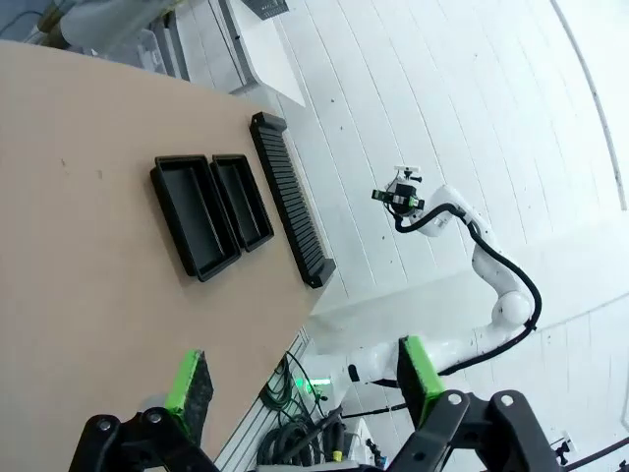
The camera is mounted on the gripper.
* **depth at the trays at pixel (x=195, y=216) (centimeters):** 55
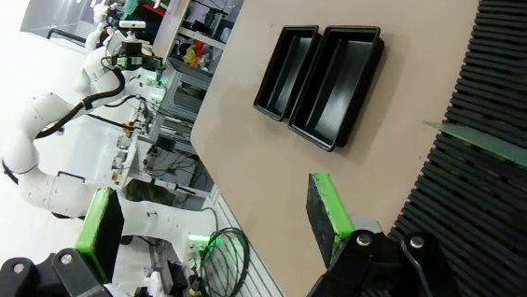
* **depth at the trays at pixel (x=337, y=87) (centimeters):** 53
